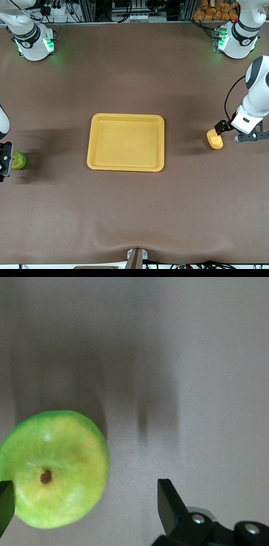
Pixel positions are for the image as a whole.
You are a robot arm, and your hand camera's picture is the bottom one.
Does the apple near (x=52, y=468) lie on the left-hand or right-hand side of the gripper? Left
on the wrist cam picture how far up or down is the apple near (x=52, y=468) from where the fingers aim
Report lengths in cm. 1.9 centimeters up
